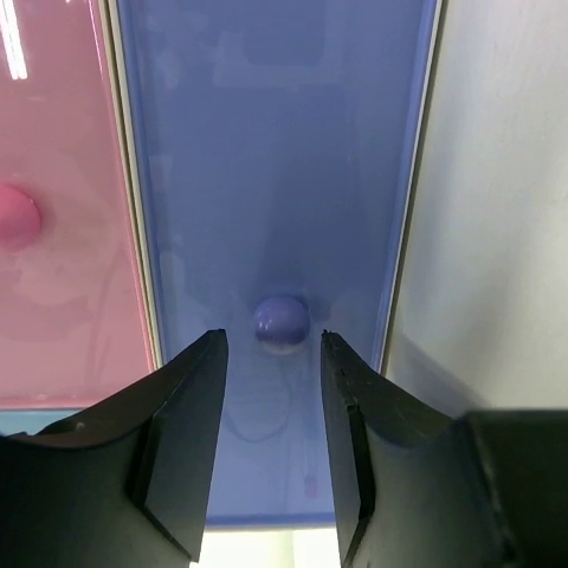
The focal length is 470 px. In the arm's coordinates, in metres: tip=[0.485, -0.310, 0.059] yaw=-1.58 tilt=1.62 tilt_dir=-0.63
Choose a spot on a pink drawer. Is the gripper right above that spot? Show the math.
Pink drawer: pixel (38, 326)
Where the gripper would land: (269, 342)
Gap right in the image ~ -0.002 m
Gap up in the image ~ 0.002 m
Image right, in the arm's axes = (cos(yaw), sin(yaw)) = (cos(-1.58), sin(-1.58)) = (-0.009, -1.000)
Image up, in the arm's axes = (-sin(yaw), cos(yaw)) = (1.000, -0.009)
Move = gap right * image right + gap up * image up = -0.002 * (-0.009, -1.000) + 0.002 * (1.000, -0.009) = (0.002, 0.002) m
New position = tip + move = (0.485, -0.310) + (0.002, 0.002) = (0.487, -0.308) m
Distance to move = sqrt(0.002**2 + 0.002**2) = 0.003 m
Lined up (within 0.02 m)? 0.003 < 0.02, so yes
